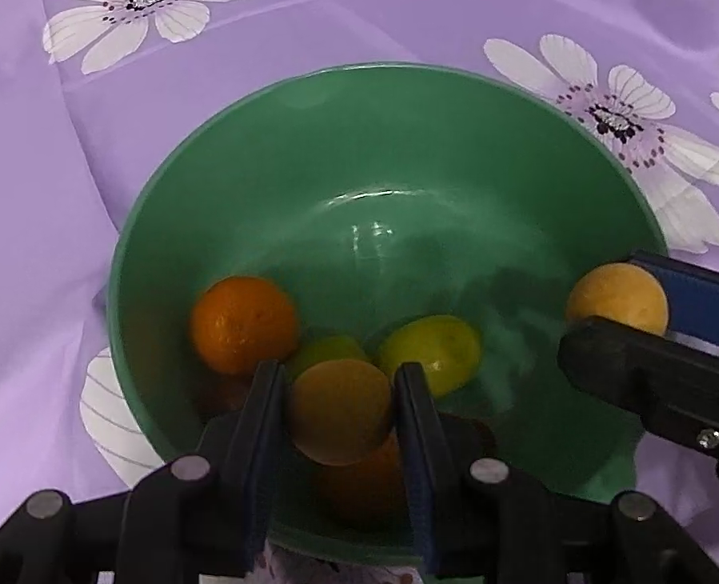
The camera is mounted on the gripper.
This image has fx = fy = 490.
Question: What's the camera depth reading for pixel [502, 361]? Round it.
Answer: Approx. 21 cm

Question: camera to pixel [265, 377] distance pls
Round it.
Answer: Approx. 11 cm

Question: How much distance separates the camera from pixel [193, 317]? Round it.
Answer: Approx. 19 cm

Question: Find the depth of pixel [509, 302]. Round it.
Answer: Approx. 23 cm

